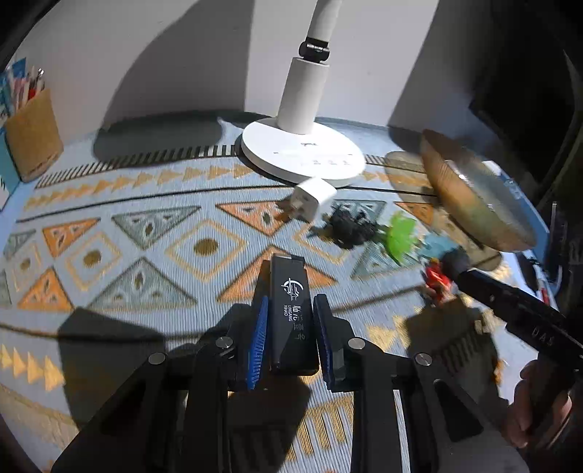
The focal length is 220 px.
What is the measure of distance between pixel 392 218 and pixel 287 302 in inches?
5.28

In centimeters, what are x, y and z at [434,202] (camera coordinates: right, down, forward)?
(21.2, -5.9, 27.4)

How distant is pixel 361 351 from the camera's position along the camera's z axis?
0.07m

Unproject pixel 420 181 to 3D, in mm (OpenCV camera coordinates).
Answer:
(210, -100, 305)

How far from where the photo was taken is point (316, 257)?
171mm

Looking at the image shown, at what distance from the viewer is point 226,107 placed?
0.28m

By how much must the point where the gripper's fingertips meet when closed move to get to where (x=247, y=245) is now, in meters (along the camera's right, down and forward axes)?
(-0.031, -0.033, 0.034)

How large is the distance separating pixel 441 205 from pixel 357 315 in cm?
25.0

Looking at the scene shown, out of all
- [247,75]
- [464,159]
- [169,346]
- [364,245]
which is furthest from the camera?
[464,159]

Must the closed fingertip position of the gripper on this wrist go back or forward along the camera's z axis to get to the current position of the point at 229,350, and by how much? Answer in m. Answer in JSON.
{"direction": "back", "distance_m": 0.058}

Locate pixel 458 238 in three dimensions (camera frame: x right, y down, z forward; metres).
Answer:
(0.227, -0.006, 0.237)

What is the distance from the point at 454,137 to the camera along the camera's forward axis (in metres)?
0.40

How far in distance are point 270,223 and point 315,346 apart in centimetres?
10.8

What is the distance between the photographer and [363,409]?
46mm

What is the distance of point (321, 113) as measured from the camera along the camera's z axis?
322 mm

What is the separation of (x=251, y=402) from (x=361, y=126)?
41.9 centimetres

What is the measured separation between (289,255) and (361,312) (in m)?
0.07

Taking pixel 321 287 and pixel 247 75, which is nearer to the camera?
pixel 321 287

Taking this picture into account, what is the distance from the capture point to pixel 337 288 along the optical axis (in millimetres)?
157

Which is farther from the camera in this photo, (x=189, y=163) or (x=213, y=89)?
(x=213, y=89)

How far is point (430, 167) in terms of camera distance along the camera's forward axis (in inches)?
9.43

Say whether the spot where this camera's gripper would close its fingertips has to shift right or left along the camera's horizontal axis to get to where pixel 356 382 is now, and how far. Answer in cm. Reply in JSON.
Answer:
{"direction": "right", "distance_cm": 2.3}

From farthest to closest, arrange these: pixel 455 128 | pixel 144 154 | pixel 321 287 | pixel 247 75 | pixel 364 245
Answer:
pixel 455 128 → pixel 247 75 → pixel 144 154 → pixel 364 245 → pixel 321 287

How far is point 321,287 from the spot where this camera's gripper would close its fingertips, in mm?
33

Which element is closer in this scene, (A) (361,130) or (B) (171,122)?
(B) (171,122)

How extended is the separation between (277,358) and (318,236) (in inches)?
4.40

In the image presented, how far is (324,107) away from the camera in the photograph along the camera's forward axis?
315 mm
